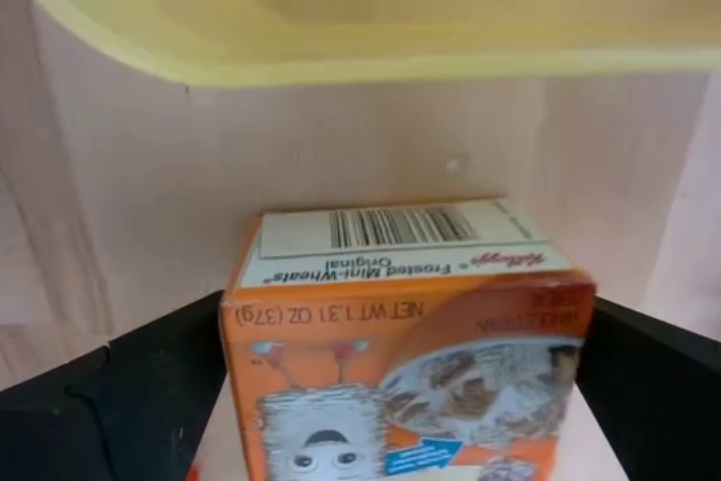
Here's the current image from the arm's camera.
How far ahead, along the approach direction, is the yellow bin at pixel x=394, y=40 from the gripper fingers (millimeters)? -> 17
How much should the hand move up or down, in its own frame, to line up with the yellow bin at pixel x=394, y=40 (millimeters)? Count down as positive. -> -64
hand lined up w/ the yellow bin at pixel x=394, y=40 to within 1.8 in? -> no
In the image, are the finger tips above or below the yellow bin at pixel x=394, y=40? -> below
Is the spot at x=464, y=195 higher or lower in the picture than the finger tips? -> higher
